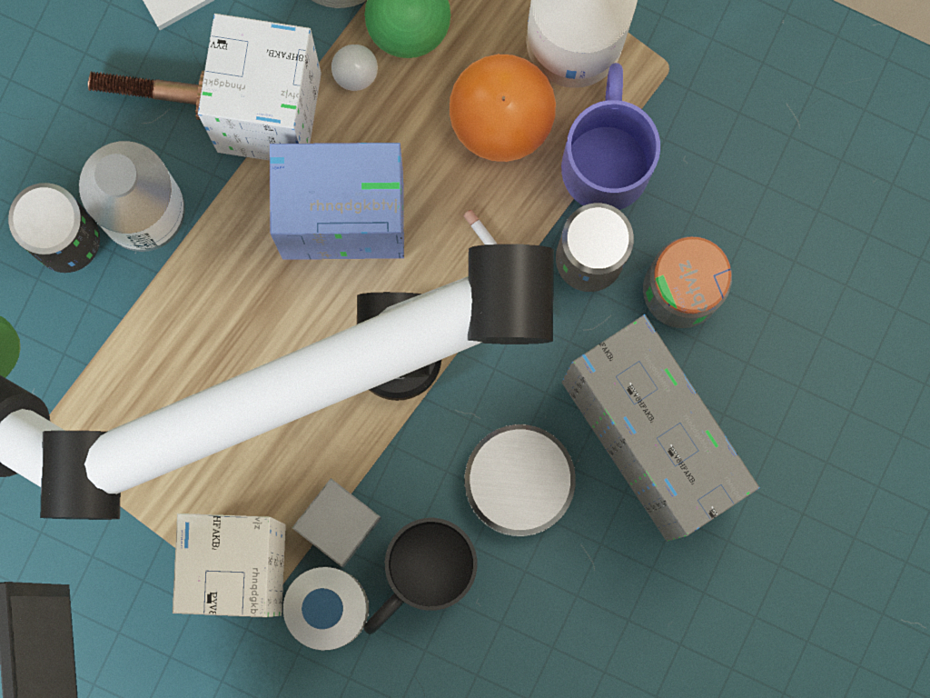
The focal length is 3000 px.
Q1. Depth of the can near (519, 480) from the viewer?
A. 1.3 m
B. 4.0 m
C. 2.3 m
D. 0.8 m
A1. C

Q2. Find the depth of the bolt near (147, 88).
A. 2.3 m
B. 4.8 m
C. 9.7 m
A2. A

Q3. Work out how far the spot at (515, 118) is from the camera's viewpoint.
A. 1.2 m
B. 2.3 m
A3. B

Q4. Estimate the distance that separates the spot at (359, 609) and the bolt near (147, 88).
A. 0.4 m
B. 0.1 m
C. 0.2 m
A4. A

